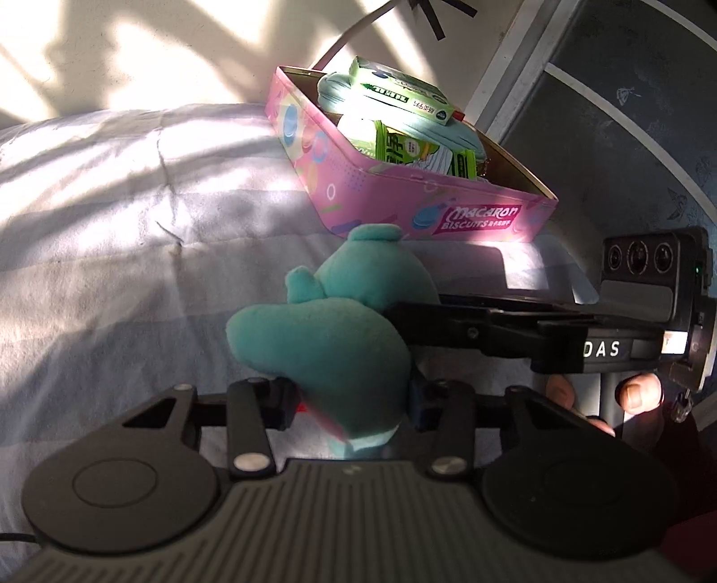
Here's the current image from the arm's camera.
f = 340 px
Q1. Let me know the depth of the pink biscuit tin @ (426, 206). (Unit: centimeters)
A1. about 26.8 centimeters

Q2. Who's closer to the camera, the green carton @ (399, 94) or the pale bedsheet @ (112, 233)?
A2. the pale bedsheet

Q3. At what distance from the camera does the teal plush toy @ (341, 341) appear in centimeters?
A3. about 11.3 centimeters

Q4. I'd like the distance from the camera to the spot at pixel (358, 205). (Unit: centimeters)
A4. about 24.3 centimeters

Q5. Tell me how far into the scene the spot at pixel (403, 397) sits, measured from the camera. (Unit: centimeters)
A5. about 11.7 centimeters

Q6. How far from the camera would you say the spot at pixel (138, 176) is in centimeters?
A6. about 23.8 centimeters

